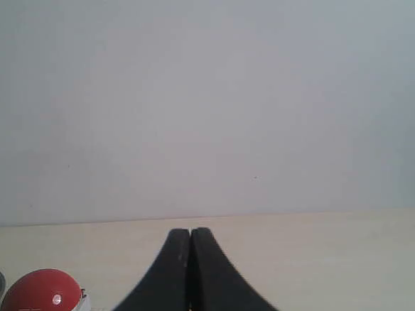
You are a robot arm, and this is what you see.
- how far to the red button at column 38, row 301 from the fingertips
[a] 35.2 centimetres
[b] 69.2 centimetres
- [a] 35.2 centimetres
